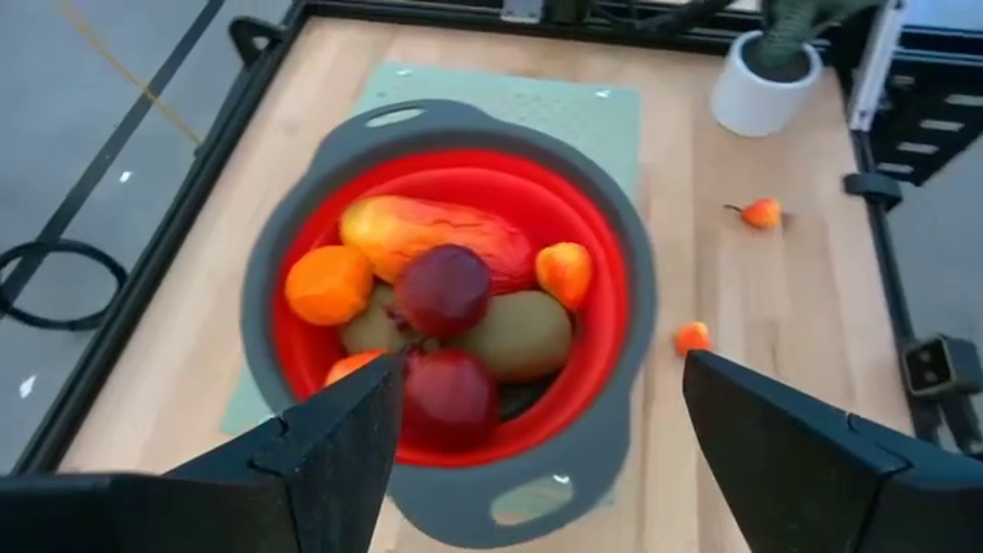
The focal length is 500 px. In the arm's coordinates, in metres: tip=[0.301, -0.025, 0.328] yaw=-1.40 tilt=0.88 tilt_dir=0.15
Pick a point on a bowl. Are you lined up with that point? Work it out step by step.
Bowl: pixel (536, 446)
Where the gripper would land, going straight down: (514, 461)
Error right in the image ≈ 0.009 m
Error up in the image ≈ 0.006 m
Image right, in the arm's axes = (cos(yaw), sin(yaw)) = (cos(-1.40), sin(-1.40)) = (0.170, -0.985)
Image up, in the arm's axes = (-sin(yaw), cos(yaw)) = (0.985, 0.170)
Move = error right × image right + error up × image up = 0.009 × (0.170, -0.985) + 0.006 × (0.985, 0.170) = (0.007, -0.008) m
Target = tip + move = (0.301, -0.025) + (0.007, -0.008) = (0.308, -0.033) m
Length of the move = √(0.007² + (-0.008)²) = 0.011 m
Lined up (within 0.02 m)? 0.011 < 0.02, so yes
